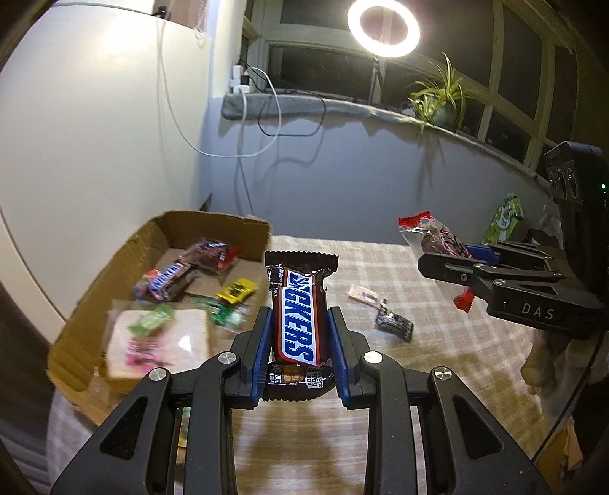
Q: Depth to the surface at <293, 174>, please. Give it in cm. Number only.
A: 70.7
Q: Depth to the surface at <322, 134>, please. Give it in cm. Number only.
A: 62.3
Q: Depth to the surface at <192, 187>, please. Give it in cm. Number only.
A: 57.5
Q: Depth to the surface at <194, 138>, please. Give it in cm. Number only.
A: 52.2
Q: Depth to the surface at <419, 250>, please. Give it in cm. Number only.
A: 16.8
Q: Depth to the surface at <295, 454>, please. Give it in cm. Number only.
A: 13.8
